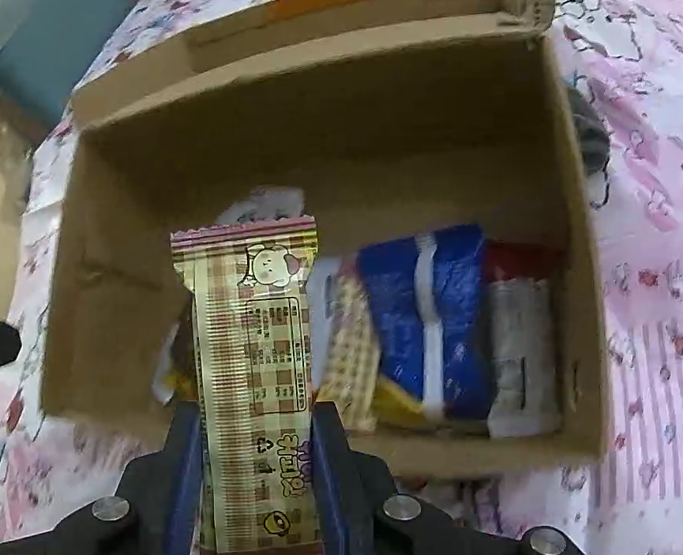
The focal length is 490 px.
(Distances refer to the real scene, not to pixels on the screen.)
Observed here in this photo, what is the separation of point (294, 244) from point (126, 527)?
0.270 feet

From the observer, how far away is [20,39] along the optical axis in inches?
18.83

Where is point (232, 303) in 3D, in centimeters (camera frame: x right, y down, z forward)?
(-2.7, 0.6, 11.8)

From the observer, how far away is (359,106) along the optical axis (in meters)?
0.257

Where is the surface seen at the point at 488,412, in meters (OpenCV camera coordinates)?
(0.079, 0.069, 0.241)

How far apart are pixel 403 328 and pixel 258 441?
0.155 metres

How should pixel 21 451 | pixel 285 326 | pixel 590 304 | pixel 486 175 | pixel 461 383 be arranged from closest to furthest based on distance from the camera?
pixel 285 326 < pixel 590 304 < pixel 461 383 < pixel 486 175 < pixel 21 451

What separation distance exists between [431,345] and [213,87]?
17.6 centimetres

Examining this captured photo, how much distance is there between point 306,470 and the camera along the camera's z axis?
113 millimetres

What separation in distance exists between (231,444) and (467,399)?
0.505 feet

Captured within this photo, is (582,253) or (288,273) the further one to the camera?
(582,253)

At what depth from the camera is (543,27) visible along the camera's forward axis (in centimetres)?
19.4

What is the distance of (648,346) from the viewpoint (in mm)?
240

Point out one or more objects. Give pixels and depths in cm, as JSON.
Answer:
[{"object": "checked wafer bar", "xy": [255, 369], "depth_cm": 11.4}]

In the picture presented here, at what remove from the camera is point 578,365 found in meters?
0.202

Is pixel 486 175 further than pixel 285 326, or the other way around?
pixel 486 175

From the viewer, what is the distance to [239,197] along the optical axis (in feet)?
1.090

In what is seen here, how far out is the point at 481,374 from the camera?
0.775ft
